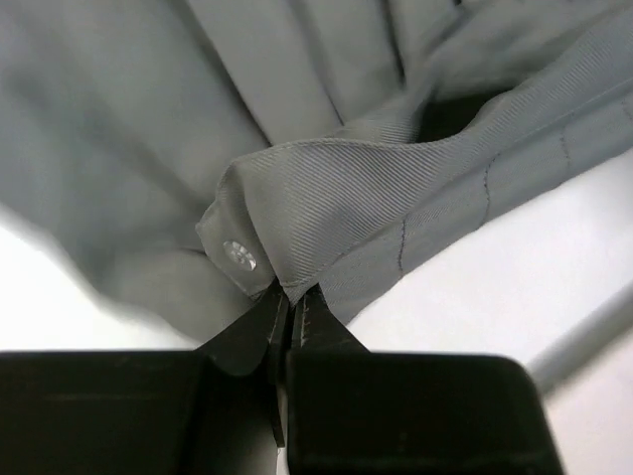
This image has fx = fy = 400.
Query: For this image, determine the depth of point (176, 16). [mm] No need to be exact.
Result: 191 mm
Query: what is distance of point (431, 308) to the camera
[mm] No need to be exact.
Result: 282 mm
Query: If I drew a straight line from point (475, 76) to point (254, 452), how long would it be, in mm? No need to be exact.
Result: 197 mm
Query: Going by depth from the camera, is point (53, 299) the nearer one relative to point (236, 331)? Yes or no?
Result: No
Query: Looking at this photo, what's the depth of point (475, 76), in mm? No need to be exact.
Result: 197 mm
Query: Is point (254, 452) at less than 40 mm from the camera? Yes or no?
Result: No
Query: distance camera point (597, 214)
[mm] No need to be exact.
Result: 328 mm
